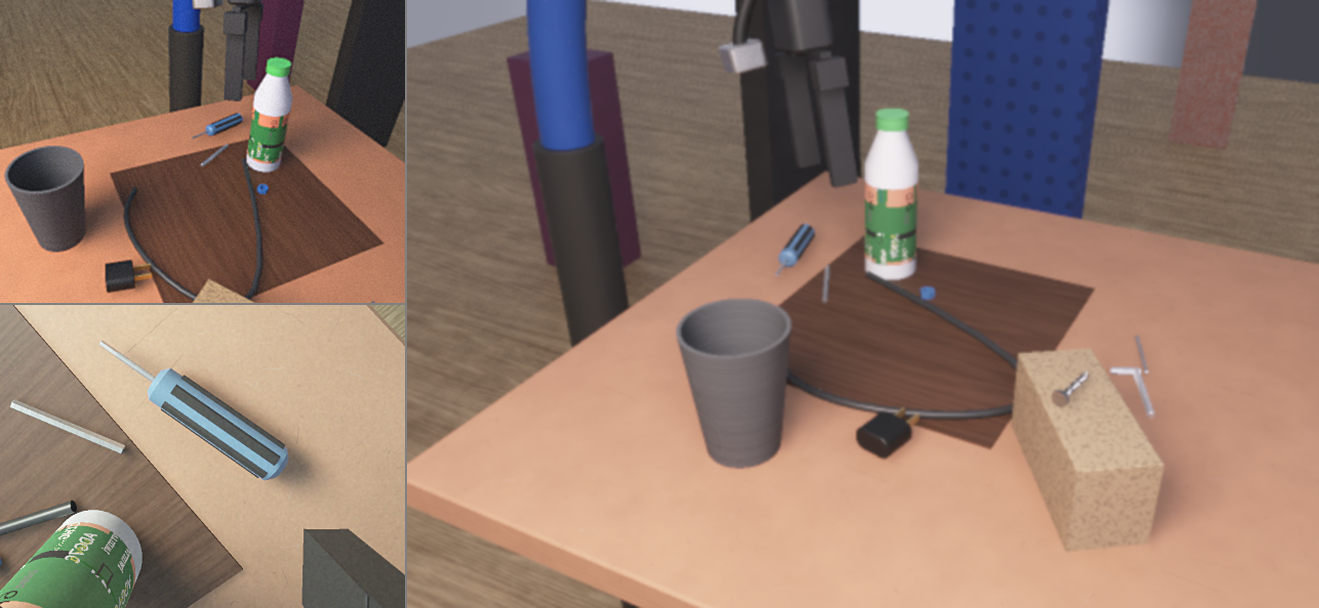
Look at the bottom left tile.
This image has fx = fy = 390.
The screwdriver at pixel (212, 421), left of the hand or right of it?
right
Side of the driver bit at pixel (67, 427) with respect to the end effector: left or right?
left
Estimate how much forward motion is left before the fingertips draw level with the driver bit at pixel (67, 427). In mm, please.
95mm
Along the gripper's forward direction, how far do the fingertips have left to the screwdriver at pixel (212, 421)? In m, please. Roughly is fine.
0.07m
